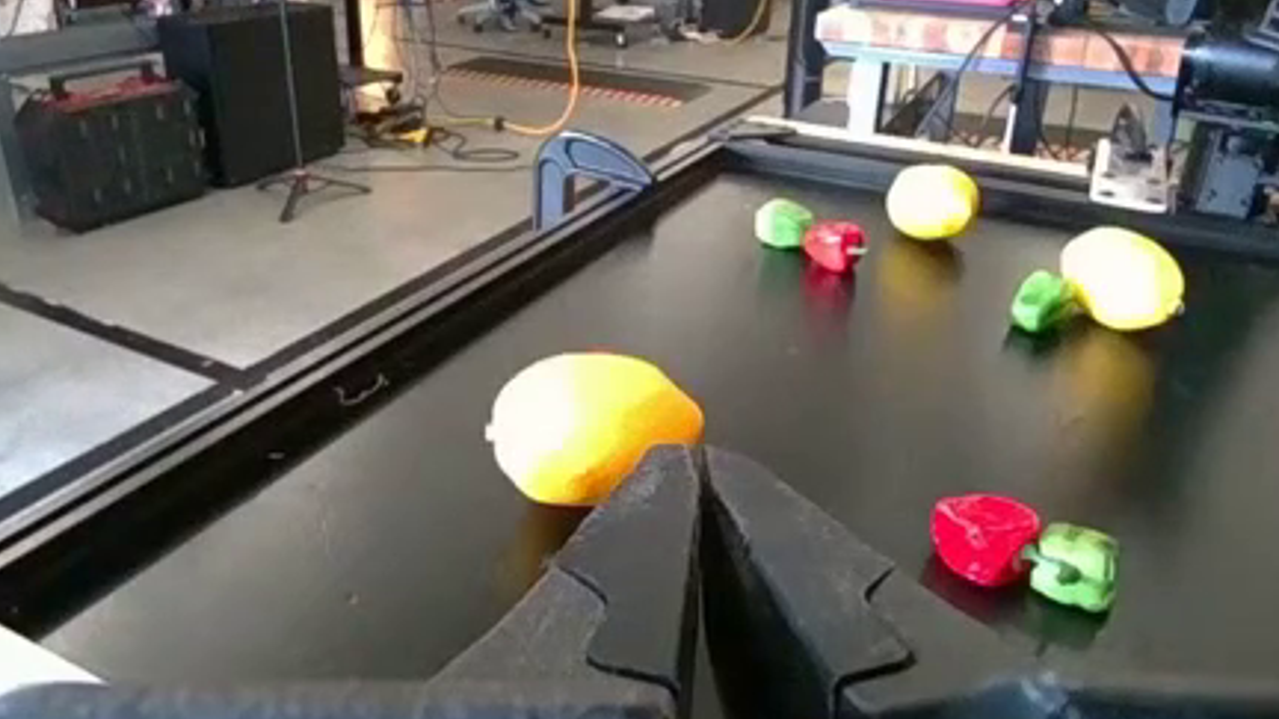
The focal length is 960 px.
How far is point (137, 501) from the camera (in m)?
0.346
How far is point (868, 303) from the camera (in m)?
0.548
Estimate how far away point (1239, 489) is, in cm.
38.7
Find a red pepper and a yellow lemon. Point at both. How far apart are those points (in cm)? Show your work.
Red pepper: pixel (987, 525), depth ≈ 33.0 cm
Yellow lemon: pixel (593, 406), depth ≈ 34.5 cm
Gap in the image plane ≈ 14.2 cm
Depth gap = 34.5 − 33.0 = 1.5 cm
Distance = √(gap in the image plane² + depth gap²) = √(14.2² + 1.5²) = 14.3 cm
